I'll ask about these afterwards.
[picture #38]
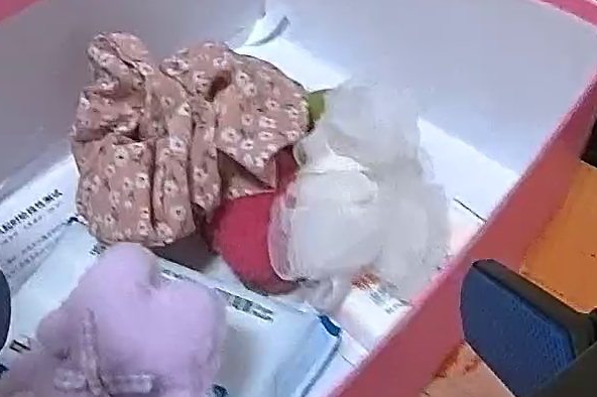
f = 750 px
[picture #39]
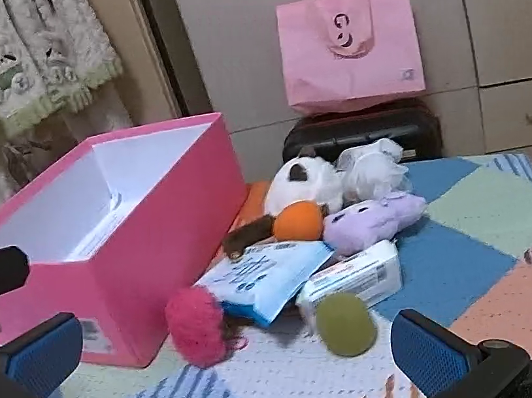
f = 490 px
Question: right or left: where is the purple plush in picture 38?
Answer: left

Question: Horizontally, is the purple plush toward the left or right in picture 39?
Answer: right

